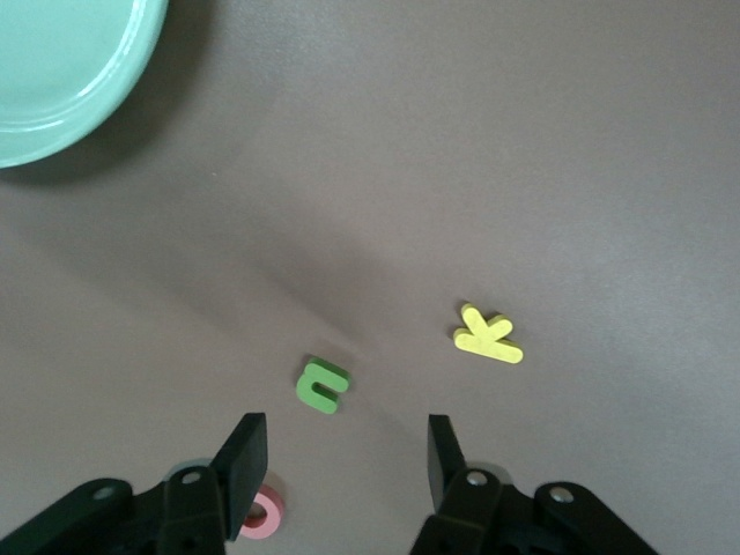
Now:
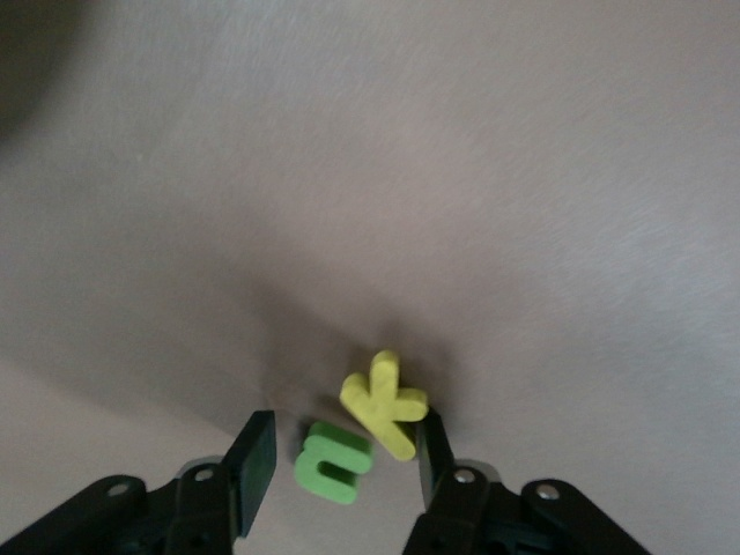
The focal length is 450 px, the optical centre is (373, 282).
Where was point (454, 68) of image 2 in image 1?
[414, 136]
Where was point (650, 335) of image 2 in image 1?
[530, 309]
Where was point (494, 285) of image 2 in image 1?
[433, 270]
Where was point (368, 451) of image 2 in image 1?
[347, 377]
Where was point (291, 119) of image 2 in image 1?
[312, 158]
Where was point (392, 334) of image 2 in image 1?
[367, 299]
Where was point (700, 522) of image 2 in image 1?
[562, 437]
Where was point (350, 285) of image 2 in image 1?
[342, 265]
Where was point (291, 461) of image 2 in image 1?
[294, 383]
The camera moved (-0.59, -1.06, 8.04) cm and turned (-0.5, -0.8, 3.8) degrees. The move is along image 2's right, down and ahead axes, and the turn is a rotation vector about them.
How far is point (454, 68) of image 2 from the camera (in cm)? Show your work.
In image 1: (414, 136)
Lens distortion: small
Corrected for the turn = (414, 136) rotated by (0.5, 0.8, -3.8) degrees = (411, 129)
Shift in y = 129 - 68 = 61 px
Pixels from centre = 129 - 282 = -153 px
Depth = (focal length × move down - pixels from centre × move ahead) / shift = (450 × (-1.06) - (-153) × 8.04) / 61 = (-477 - (-1230.12)) / 61 = 753.12 / 61 = 12.3 cm
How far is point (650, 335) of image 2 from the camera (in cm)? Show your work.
In image 1: (530, 309)
Lens distortion: small
Corrected for the turn = (530, 309) rotated by (0.5, 0.8, -3.8) degrees = (538, 294)
Shift in x = 538 - 650 = -112 px
Pixels from centre = 538 - 373 = 165 px
Depth = (focal length × move right - pixels from centre × move ahead) / shift = (450 × (-0.59) - 165 × 8.04) / (-112) = (-265.5 - 1326.6) / (-112) = -1592.1 / (-112) = 14.2 cm
